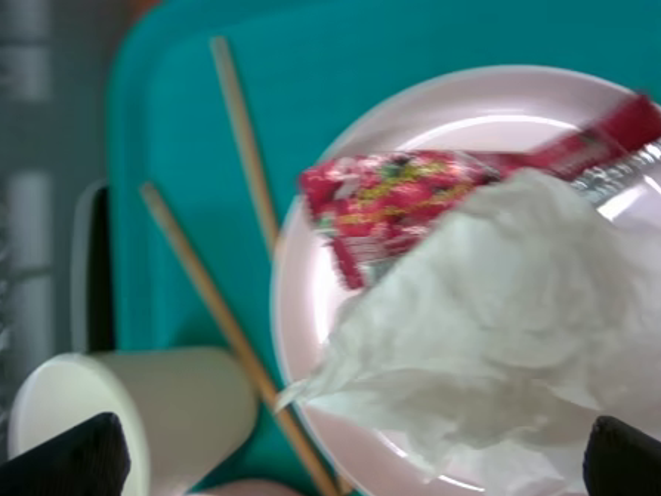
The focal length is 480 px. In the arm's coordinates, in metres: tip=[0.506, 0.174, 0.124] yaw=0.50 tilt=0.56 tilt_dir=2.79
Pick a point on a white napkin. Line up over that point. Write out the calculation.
White napkin: at (444, 356)
Spot straight below the gripper: (442, 360)
Error right in the image ≈ 0.000 m
Error up in the image ≈ 0.002 m
Image right, in the arm's axes = (cos(yaw), sin(yaw)) = (cos(0.50), sin(0.50)) = (0.878, 0.479)
Image up, in the arm's axes = (-sin(yaw), cos(yaw)) = (-0.479, 0.878)
Move = error right × image right + error up × image up = 0.000 × (0.878, 0.479) + 0.002 × (-0.479, 0.878) = (-0.001, 0.002) m
New position = tip + move = (0.506, 0.174) + (-0.001, 0.002) = (0.505, 0.176) m
Length of the move = √((-0.001)² + 0.002²) = 0.002 m
Lined up to begin with (within 0.02 m)? 0.002 < 0.02, so yes
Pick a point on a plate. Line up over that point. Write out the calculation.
Plate: at (497, 108)
Spot straight below the gripper: (442, 360)
Error right in the image ≈ 0.015 m
Error up in the image ≈ 0.094 m
Image right, in the arm's axes = (cos(yaw), sin(yaw)) = (cos(0.50), sin(0.50)) = (0.878, 0.479)
Image up, in the arm's axes = (-sin(yaw), cos(yaw)) = (-0.479, 0.878)
Move = error right × image right + error up × image up = 0.015 × (0.878, 0.479) + 0.094 × (-0.479, 0.878) = (-0.032, 0.090) m
New position = tip + move = (0.506, 0.174) + (-0.032, 0.090) = (0.474, 0.264) m
Length of the move = √((-0.032)² + 0.090²) = 0.096 m
Lined up to begin with (within 0.02 m)? 0.096 ≥ 0.02, so no
